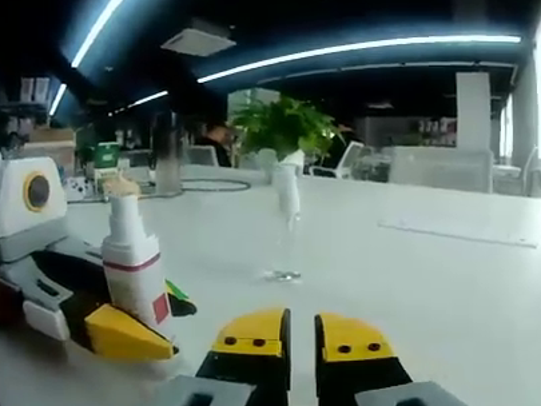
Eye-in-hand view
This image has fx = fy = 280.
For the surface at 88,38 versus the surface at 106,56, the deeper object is the surface at 106,56.
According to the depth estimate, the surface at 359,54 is 3.82 m from the camera.
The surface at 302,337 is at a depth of 0.20 m.
